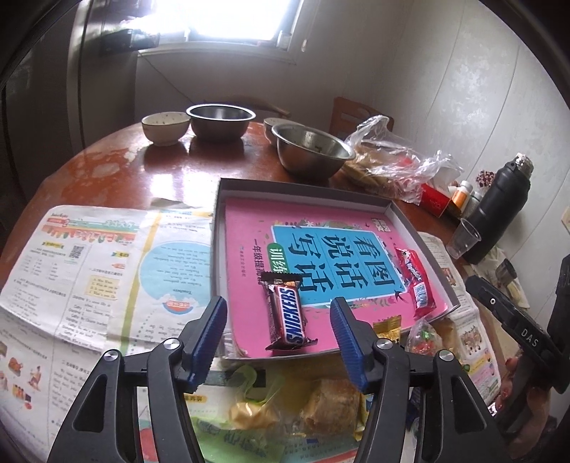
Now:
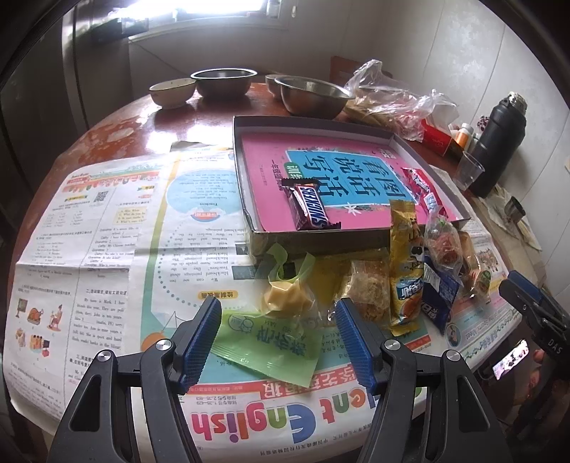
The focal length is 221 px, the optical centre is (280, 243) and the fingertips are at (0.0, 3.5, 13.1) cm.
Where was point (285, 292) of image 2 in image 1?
[250, 417]
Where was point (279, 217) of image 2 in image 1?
[253, 324]
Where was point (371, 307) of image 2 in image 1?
[336, 424]
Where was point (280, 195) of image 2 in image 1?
[258, 291]
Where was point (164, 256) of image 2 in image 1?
[135, 347]
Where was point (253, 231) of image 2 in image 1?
[222, 357]
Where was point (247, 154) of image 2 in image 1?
[229, 229]
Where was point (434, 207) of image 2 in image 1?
[423, 299]
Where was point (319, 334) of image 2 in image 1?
[281, 445]
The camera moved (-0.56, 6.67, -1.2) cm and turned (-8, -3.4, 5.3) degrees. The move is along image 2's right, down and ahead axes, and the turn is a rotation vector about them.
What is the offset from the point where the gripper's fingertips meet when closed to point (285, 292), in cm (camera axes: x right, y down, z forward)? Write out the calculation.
Same point in image 1: (250, 417)
Lens distortion: too large to triangulate
Depth by eye ≈ 13.8 cm
Right of the camera = (x - centre x) · depth / focal length = (285 - 280) · 13.8 / 221 = 0.3 cm
Down from the camera = (y - centre y) · depth / focal length = (292 - 243) · 13.8 / 221 = 3.1 cm
Offset = (right, down, depth) - fingertips = (0.3, 3.1, 13.8) - (0.0, 3.5, 13.1) = (0.3, -0.4, 0.7) cm
Would the fingertips close on that exact spot? maybe
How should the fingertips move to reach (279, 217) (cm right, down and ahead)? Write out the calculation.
Same point in image 1: (253, 324)
Lens distortion: small
Corrected for the turn = (253, 324) rotated by (8, 3.4, -5.3) degrees = (273, 292)
Parallax in y = 292 - 217 = 75 px
Pixels from centre = 292 - 243 = 49 px
Depth = (focal length · move down - pixels from centre · move ahead) / parallax = (221 · 6.67 - 49 · (-1.2)) / 75 = (1474.07 - (-58.8)) / 75 = 1532.87 / 75 = 20.4 cm
Right of the camera = (x - centre x) · depth / focal length = (279 - 280) · 20.4 / 221 = -0.1 cm
Down from the camera = (y - centre y) · depth / focal length = (217 - 243) · 20.4 / 221 = -2.4 cm
Offset = (right, down, depth) - fingertips = (-0.1, -2.4, 20.4) - (0.0, 3.5, 13.1) = (-0.1, -5.9, 7.3) cm
Would the fingertips close on that exact spot? no
